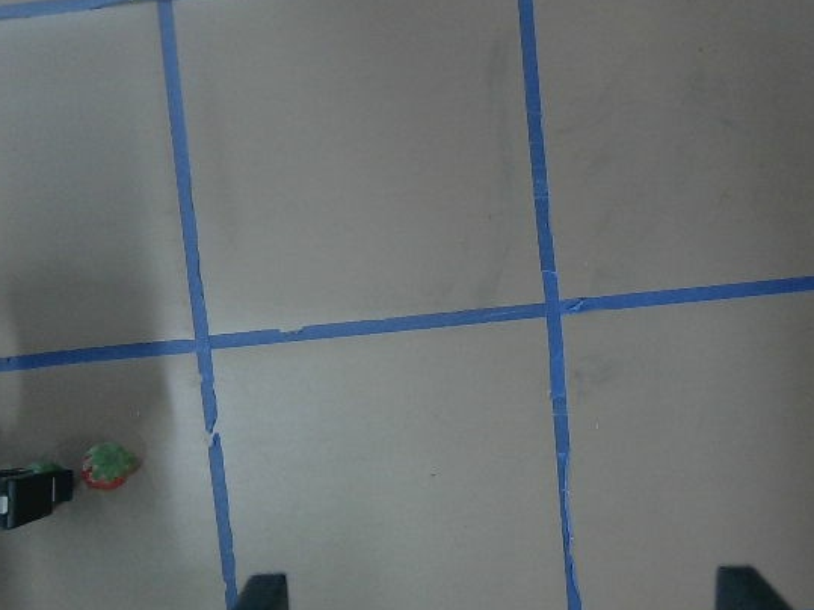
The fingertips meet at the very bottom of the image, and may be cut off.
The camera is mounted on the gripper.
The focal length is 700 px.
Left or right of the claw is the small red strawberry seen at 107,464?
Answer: left
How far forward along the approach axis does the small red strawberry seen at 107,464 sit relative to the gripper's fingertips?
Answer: 30.2 centimetres
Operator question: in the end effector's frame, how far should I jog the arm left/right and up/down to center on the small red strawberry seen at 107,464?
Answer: left 24.1 centimetres, then down 6.1 centimetres
